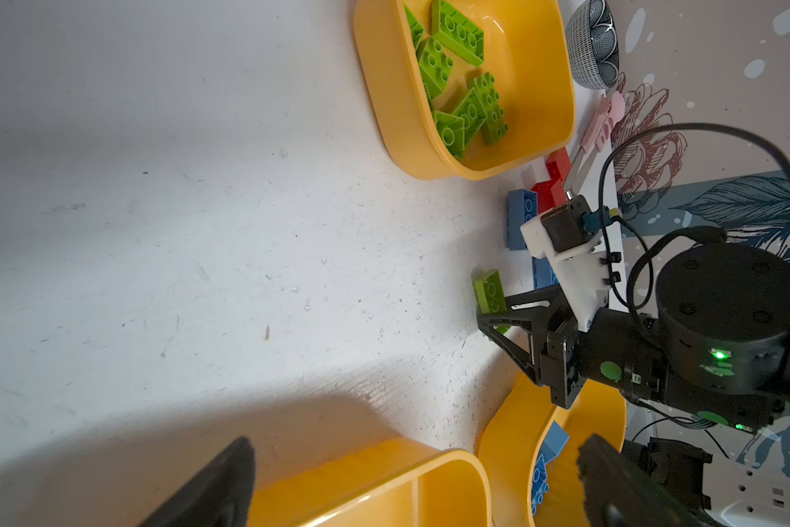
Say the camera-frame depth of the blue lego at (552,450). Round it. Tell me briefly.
The blue lego at (552,450) sits about 36 centimeters away.
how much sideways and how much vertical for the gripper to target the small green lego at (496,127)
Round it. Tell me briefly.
Correction is 9 centimeters right and 5 centimeters up.
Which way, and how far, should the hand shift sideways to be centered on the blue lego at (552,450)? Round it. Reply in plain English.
15 centimeters right to line up with the blue lego at (552,450).
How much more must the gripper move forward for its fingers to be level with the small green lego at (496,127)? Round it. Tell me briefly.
I'd say 31 centimeters.
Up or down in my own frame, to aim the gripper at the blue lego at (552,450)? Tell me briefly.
You'd move down.
